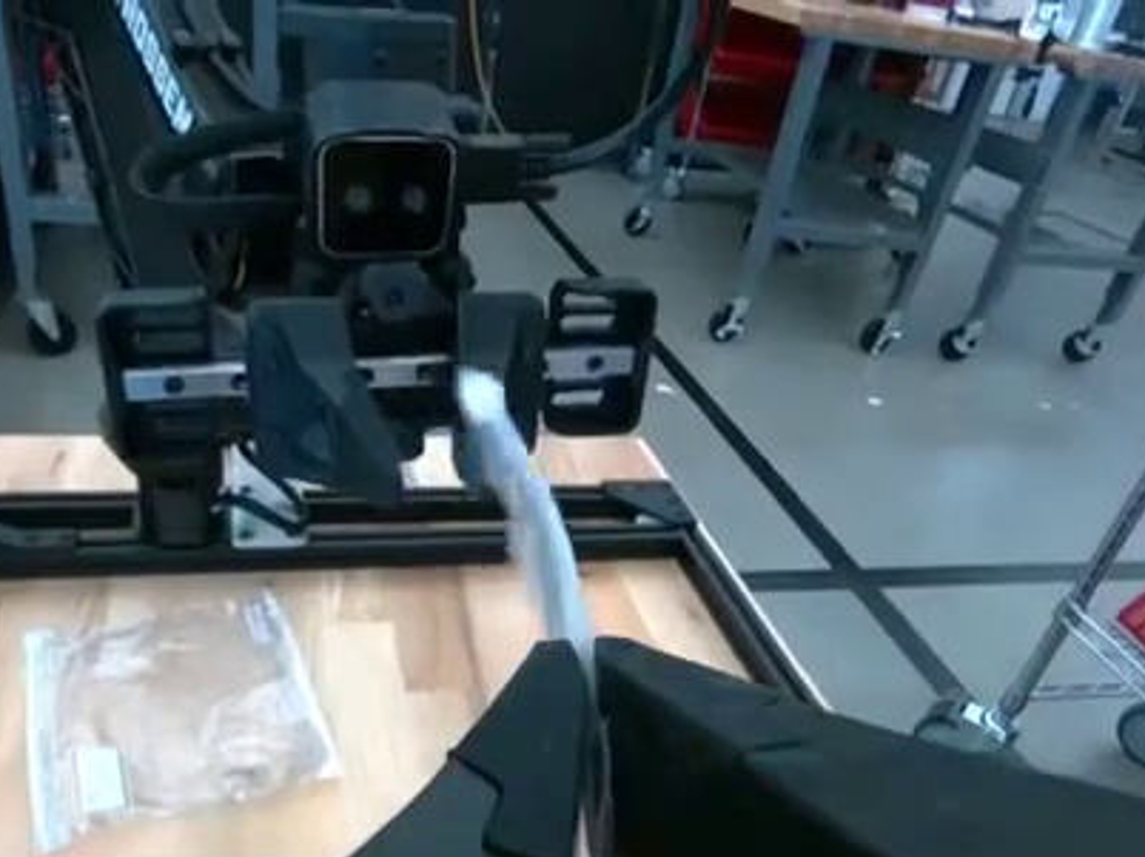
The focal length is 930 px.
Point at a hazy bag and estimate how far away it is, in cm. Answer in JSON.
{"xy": [175, 716], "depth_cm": 51.7}
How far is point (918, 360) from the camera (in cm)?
325.2
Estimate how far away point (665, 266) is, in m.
3.801
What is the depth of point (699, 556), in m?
0.690
